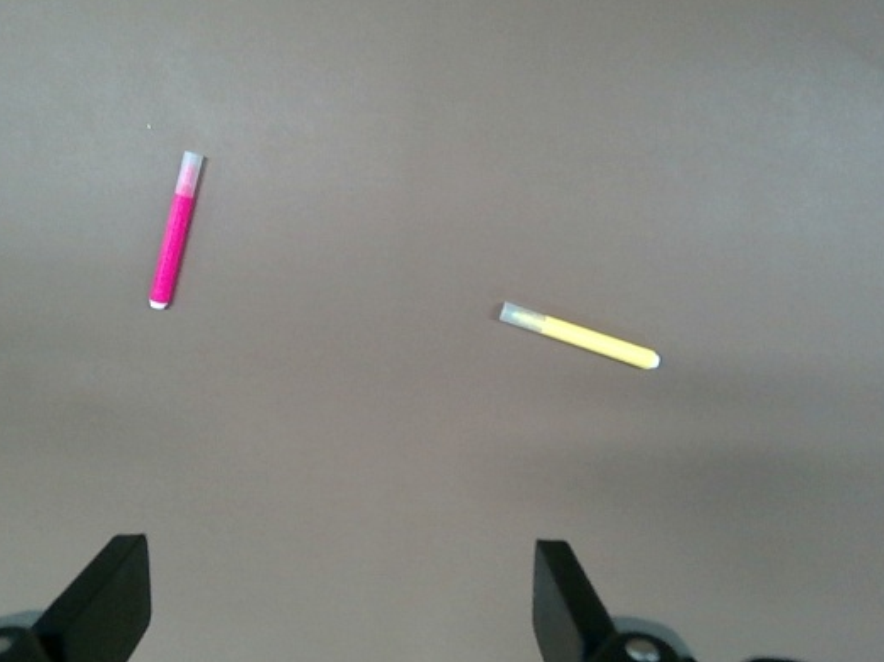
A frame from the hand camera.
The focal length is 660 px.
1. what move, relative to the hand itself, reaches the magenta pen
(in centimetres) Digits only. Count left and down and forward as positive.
16.2, -9.5, 39.2
